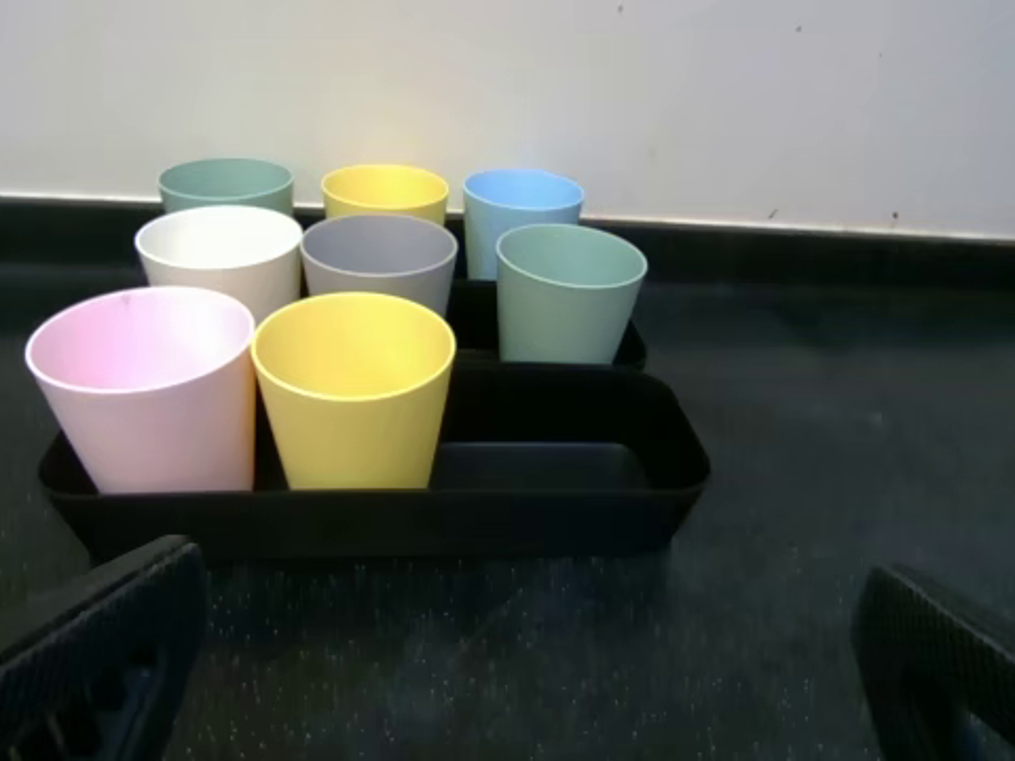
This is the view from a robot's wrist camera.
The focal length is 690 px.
**narrower than 20 centimetres, the green cup seen at (x=567, y=294)? Answer yes or no.**
Yes

